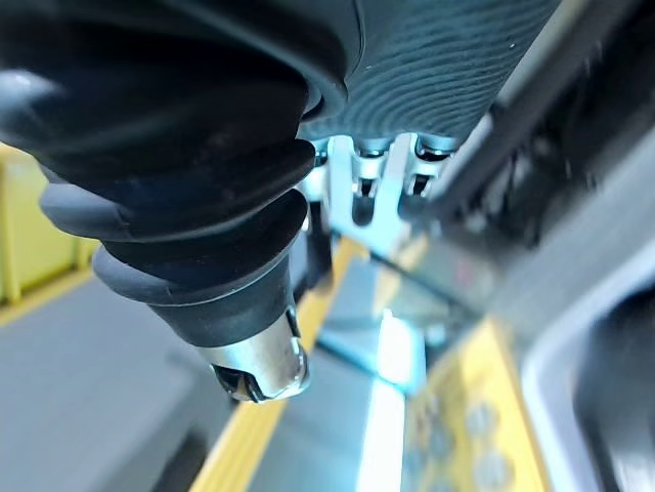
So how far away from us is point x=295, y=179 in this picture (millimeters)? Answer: 65 mm
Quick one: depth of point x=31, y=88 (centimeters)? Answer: 3.8 cm
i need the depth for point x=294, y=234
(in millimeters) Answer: 83 mm
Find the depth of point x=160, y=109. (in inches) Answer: 1.7 in
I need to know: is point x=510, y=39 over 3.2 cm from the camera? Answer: yes
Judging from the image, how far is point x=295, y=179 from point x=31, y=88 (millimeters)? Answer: 41 mm
